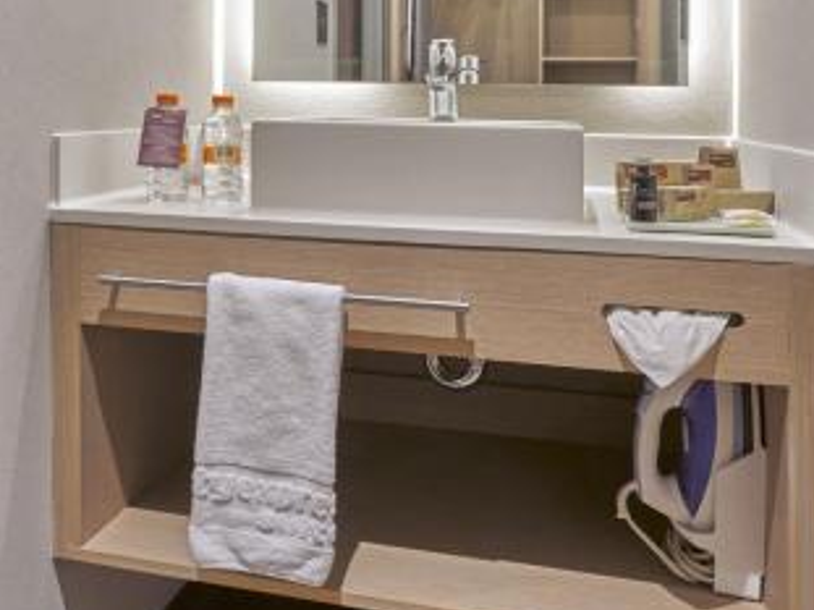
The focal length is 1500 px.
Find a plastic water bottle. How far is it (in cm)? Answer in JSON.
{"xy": [223, 153], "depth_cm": 259.2}
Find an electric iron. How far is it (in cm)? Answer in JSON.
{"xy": [702, 483], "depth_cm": 217.7}
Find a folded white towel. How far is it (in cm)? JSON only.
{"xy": [268, 430], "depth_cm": 216.9}
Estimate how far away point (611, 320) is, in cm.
202.1
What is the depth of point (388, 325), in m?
2.14
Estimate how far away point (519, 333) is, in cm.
207.3
